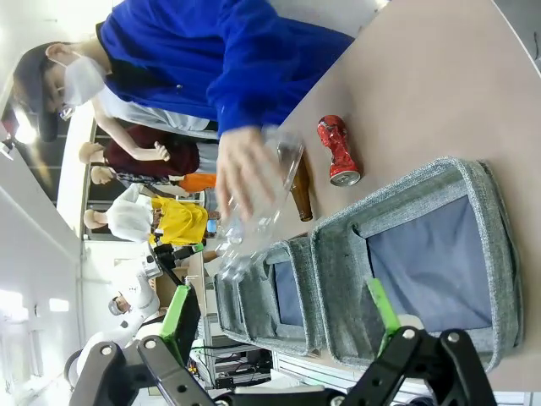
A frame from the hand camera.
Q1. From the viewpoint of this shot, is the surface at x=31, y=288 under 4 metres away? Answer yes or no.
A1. yes

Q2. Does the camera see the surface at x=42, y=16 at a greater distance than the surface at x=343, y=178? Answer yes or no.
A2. yes

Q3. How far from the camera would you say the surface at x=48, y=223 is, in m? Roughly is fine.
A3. 3.25

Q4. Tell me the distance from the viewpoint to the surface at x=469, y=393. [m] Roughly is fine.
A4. 0.06

